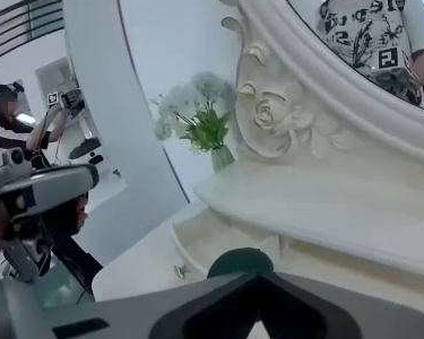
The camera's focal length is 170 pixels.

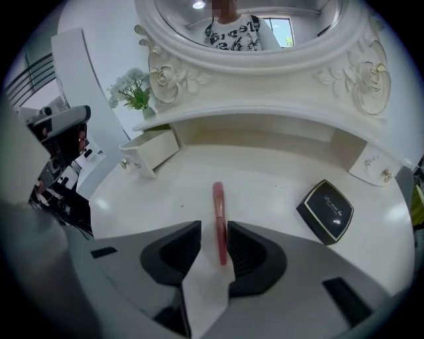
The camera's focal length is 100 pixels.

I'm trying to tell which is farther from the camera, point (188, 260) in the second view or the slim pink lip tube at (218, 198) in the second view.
slim pink lip tube at (218, 198) in the second view

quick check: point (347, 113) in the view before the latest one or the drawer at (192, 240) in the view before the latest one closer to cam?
point (347, 113) in the view before the latest one

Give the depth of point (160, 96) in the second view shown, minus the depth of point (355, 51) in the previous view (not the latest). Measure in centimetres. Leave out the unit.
13.2

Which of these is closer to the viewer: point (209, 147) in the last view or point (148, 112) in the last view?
point (209, 147) in the last view

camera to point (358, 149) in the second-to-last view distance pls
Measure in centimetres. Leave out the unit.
16.7

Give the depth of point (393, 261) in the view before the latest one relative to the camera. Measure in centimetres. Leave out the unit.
7.8

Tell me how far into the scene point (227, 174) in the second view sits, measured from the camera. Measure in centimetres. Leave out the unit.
16.6

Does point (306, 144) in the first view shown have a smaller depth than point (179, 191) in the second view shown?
no

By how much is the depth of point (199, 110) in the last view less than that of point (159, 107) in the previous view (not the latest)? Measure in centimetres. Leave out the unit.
14.8

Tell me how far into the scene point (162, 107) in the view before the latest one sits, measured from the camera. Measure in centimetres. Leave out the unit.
30.0

